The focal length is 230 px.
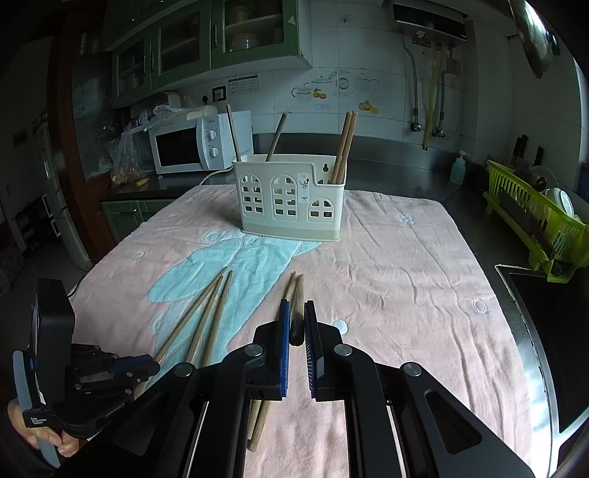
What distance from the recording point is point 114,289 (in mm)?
306

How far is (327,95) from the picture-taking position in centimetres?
90.6

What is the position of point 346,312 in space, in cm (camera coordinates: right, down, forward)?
(6.7, 7.9, 27.6)

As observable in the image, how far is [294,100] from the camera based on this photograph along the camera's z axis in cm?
95.4

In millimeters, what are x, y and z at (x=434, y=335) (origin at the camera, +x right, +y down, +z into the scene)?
(178, 108, 230)

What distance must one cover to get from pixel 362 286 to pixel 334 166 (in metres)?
0.18

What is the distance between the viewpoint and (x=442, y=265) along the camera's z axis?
1.098 feet

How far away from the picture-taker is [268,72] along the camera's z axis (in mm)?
880

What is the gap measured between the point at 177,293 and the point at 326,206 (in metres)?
0.28

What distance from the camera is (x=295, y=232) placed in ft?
1.34

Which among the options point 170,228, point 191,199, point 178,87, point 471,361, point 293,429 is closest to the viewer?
point 293,429

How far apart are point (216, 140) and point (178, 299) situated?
72.8cm

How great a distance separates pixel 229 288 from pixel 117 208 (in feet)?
3.44

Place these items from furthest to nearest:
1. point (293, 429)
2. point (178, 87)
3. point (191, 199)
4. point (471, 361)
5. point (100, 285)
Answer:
point (178, 87) → point (191, 199) → point (100, 285) → point (471, 361) → point (293, 429)

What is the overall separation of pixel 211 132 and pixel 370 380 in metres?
0.95

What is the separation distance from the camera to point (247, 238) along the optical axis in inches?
16.73

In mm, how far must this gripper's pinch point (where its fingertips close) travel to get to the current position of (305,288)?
186

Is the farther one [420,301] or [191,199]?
[191,199]

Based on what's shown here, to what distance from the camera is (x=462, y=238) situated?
16.20 inches

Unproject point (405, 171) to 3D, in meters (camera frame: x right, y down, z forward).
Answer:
(0.506, -0.354, 0.890)

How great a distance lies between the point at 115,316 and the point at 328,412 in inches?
12.72

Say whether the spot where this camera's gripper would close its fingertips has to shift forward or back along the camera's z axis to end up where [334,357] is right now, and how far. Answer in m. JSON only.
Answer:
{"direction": "back", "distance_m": 0.052}

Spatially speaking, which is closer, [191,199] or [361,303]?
[361,303]

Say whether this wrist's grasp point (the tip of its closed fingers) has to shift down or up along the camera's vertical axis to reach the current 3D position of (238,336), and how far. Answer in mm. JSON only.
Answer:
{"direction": "down", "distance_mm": 67}

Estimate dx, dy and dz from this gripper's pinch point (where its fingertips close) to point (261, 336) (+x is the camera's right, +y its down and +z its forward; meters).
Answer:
(-0.015, 0.001, -0.037)

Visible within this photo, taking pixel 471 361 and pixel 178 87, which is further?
pixel 178 87

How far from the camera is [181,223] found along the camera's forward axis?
486mm
